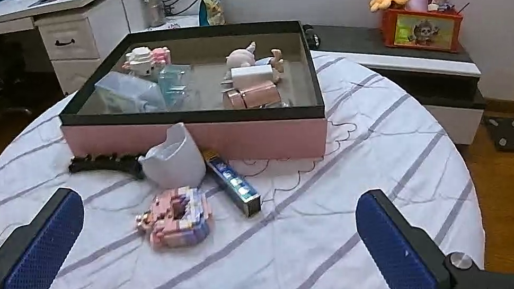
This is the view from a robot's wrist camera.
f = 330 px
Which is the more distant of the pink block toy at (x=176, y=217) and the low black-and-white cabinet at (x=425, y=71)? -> low black-and-white cabinet
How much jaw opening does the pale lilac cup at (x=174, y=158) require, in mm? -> 56
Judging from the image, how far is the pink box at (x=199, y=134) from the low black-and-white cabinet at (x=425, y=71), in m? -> 1.041
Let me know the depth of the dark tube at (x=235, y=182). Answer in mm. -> 280
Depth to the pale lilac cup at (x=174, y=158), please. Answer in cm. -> 28.0
